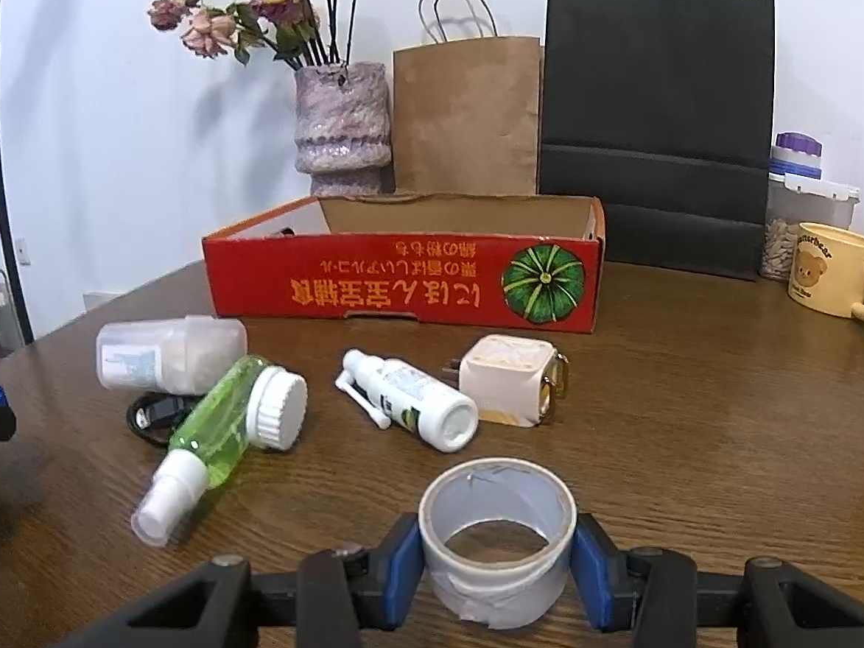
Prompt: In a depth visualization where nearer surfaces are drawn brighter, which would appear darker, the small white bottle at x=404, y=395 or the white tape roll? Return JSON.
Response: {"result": "the small white bottle"}

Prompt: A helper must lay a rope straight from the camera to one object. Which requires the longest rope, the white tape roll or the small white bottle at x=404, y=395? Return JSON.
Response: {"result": "the small white bottle"}

